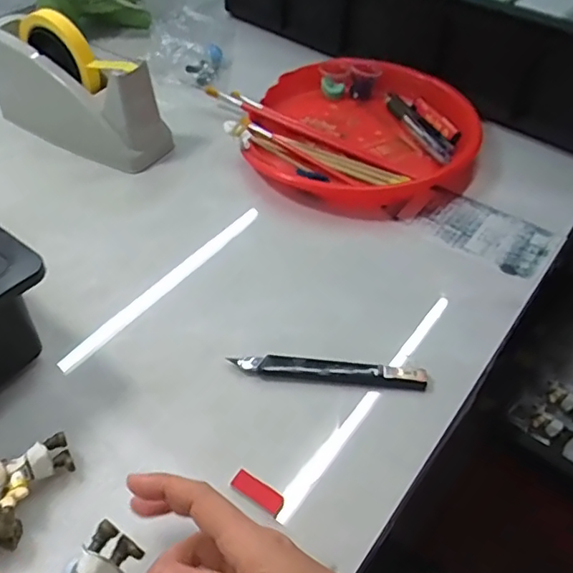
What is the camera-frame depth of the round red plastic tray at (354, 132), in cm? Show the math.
Edge pixels: (242, 150), (480, 150)
Actual span parallel to the image plane ≈ 25.5 cm
Span in pixels = 480 - 242 = 238 px
Focal length ≈ 570 px
Depth = focal length * actual span / span in pixels = 570 * 25.5 / 238 = 61.1 cm
